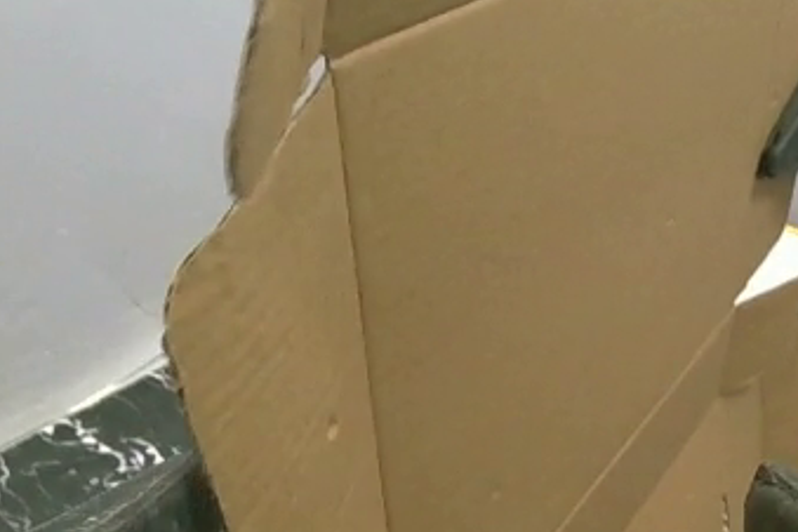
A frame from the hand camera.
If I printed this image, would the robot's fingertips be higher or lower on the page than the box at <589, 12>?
lower
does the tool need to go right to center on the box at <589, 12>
yes
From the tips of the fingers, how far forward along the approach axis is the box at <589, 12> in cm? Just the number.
11.8
